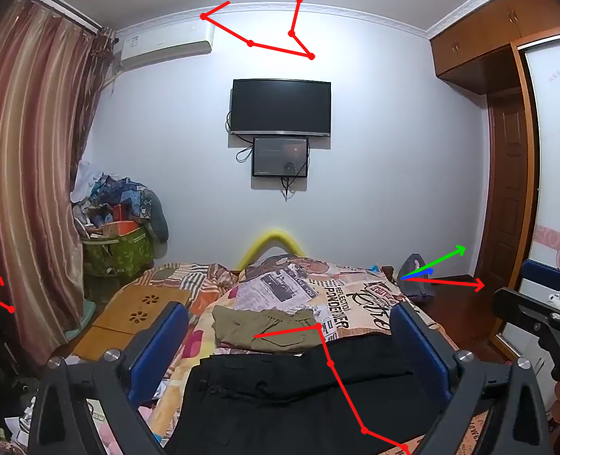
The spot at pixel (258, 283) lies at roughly 0.98 m from the camera.
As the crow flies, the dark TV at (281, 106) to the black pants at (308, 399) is 1.71 m.
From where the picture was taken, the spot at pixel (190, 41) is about 1.38 m away.
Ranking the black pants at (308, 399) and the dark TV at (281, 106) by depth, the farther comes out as the dark TV.
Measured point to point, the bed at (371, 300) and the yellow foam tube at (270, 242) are 1.14 m apart.
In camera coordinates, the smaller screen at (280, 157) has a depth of 1.68 m.
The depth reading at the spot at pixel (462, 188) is 1.83 m.
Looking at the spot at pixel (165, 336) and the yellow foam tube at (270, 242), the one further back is the yellow foam tube at (270, 242).
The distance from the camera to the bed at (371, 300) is 0.82 m.
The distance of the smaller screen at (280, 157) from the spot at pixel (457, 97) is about 1.87 m.
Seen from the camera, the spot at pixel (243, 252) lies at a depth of 1.90 m.
